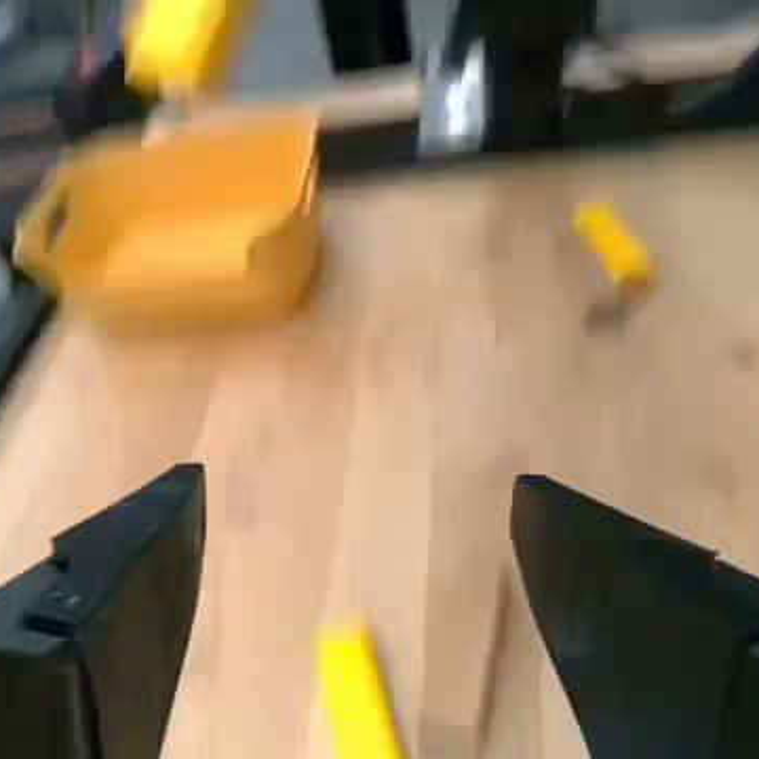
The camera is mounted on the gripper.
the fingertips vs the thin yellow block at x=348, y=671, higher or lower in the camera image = higher
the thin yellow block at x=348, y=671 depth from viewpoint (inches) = 11
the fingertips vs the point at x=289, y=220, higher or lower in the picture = lower
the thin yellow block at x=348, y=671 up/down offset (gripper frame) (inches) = down by 6
